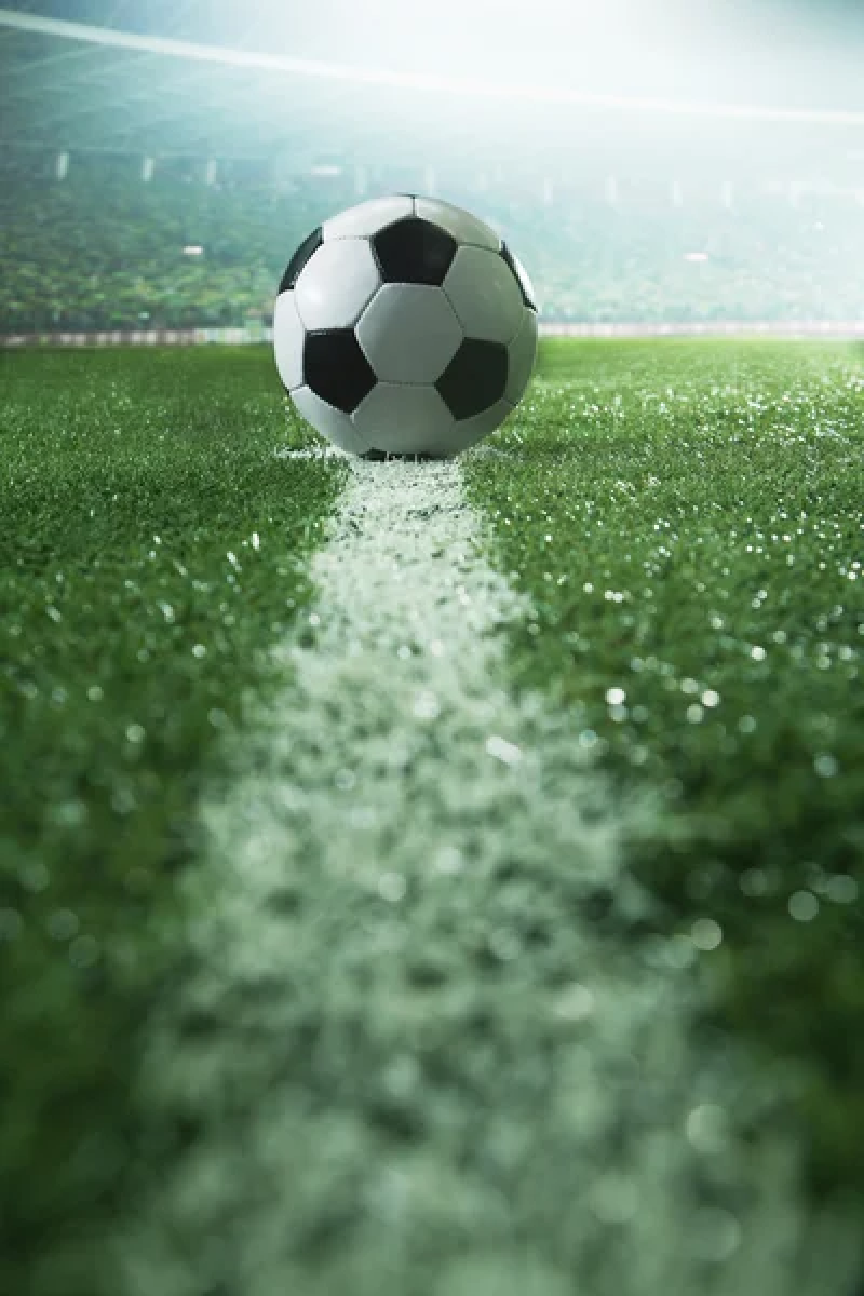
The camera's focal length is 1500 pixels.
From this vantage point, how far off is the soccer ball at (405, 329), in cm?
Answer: 122.6 centimeters
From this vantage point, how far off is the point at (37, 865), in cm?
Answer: 67.5 centimeters
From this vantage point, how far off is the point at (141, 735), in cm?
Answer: 75.4 centimeters
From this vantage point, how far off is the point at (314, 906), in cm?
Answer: 66.5 centimeters
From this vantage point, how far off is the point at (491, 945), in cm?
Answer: 65.1 centimeters
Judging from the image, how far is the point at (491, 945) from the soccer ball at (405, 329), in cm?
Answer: 69.6 centimeters
